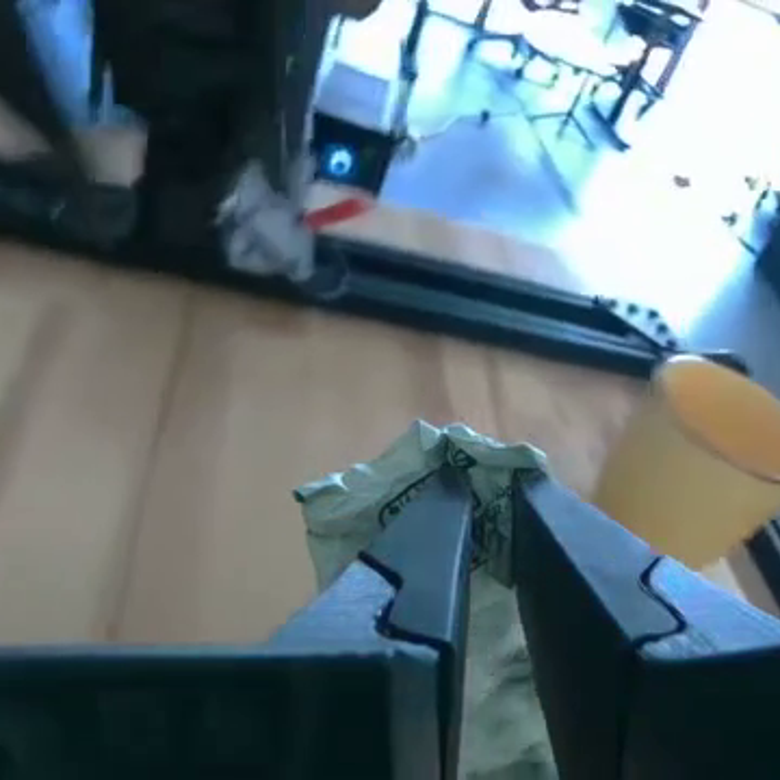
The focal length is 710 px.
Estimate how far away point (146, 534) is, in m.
0.301
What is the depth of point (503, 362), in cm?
49.8
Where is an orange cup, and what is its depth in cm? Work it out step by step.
Position in the image: (716, 453)
Edges: (634, 413), (773, 514)
Apparent size = √((773 − 634)² + (514 − 413)²) = 172 px
Physical size ≈ 7.7 cm
Distance from the camera = focal length × physical size ÷ apparent size = 710 × 7.7 ÷ 172 = 31.8 cm
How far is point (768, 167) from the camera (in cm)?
400.9
